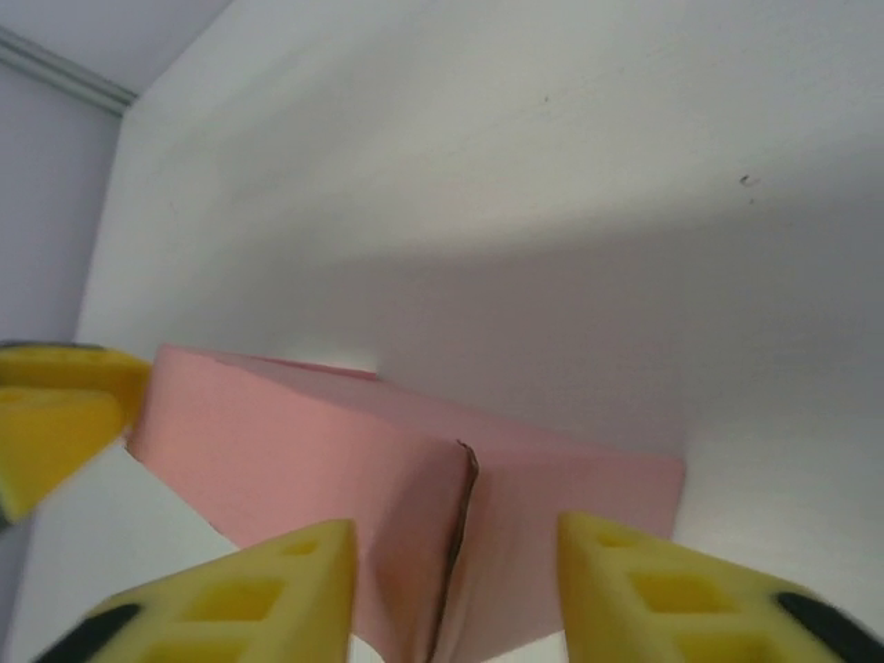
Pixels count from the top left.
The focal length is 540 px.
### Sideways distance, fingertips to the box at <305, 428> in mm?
left: 34

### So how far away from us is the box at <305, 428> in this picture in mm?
129

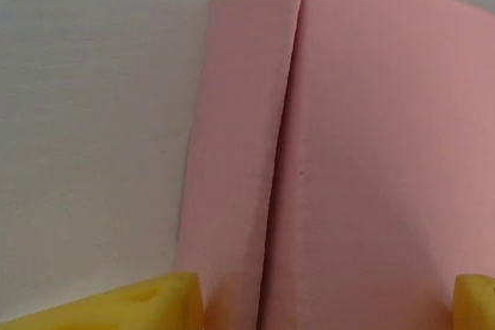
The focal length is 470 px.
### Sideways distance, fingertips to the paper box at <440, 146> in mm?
right: 24

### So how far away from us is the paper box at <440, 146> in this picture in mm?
101

